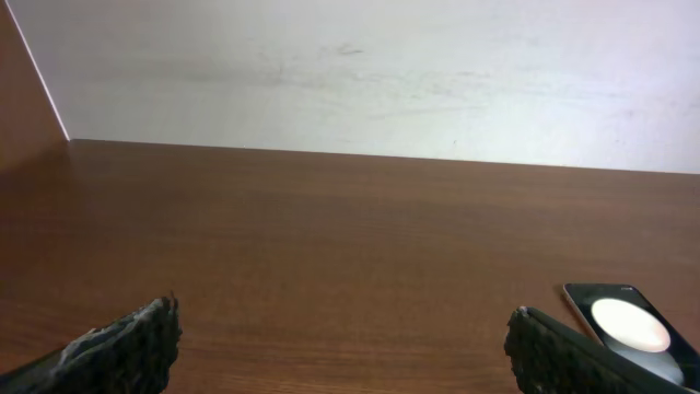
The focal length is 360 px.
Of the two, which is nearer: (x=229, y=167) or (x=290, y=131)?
(x=229, y=167)

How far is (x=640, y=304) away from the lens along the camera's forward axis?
32.8cm

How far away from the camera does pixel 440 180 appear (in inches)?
21.89

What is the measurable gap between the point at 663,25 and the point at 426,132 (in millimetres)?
356

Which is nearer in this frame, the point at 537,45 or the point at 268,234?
the point at 268,234

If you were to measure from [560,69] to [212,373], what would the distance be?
59.8cm

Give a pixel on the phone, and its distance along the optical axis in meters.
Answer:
(632,327), 0.302 meters

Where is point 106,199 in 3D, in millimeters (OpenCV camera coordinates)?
(-327, 2, 472)

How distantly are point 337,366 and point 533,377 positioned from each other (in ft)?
0.684

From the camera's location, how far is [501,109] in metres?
0.572

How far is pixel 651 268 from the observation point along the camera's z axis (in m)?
0.383

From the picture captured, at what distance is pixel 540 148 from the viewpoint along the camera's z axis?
0.599 m

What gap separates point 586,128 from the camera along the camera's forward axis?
0.576 m

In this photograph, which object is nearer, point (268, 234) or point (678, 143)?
point (268, 234)

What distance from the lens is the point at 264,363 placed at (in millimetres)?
271

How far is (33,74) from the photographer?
58.4cm

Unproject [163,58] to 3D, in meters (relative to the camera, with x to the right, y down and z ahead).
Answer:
(-0.302, -0.225, 0.568)

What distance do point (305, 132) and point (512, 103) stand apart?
34.2 centimetres
